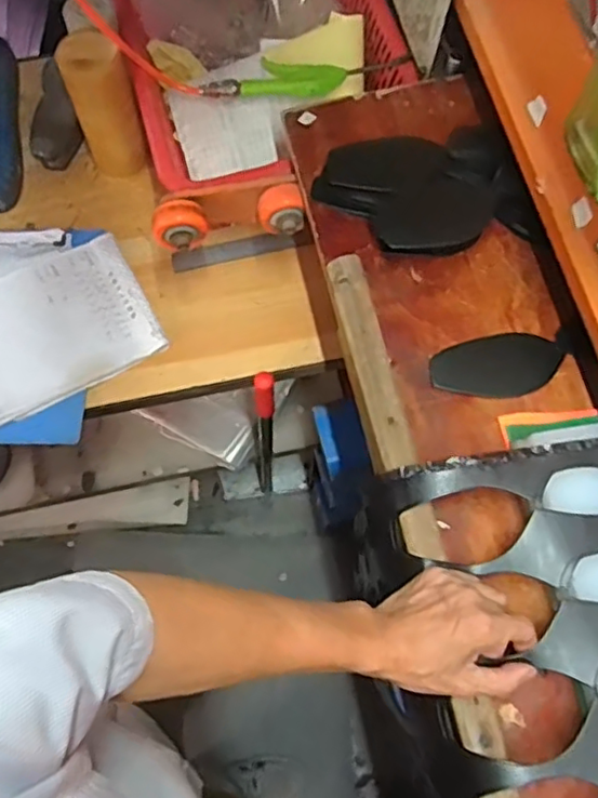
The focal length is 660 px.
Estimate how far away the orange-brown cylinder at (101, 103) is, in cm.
89.2
